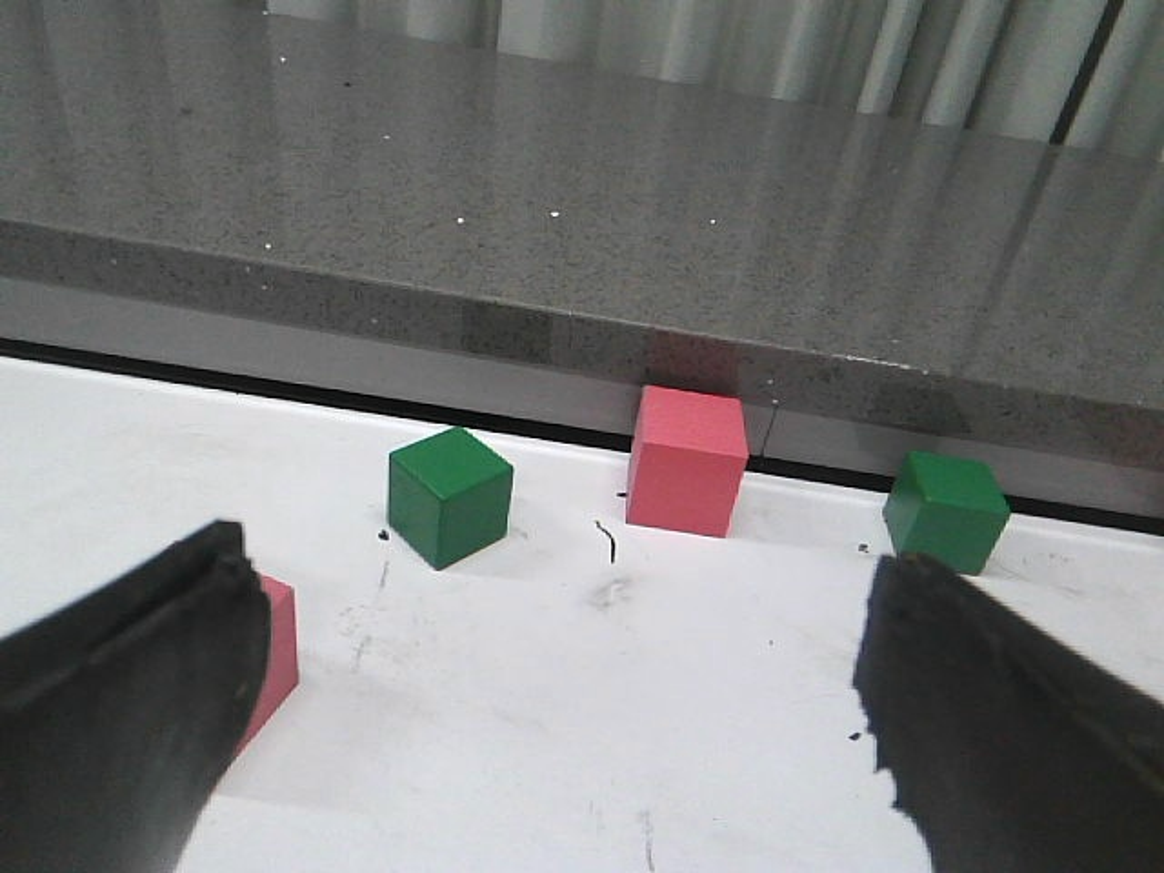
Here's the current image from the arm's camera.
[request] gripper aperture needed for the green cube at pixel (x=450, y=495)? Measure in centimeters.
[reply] 7.5 centimeters wide.
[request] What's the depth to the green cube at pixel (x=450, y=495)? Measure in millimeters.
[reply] The green cube at pixel (x=450, y=495) sits about 445 millimeters away.
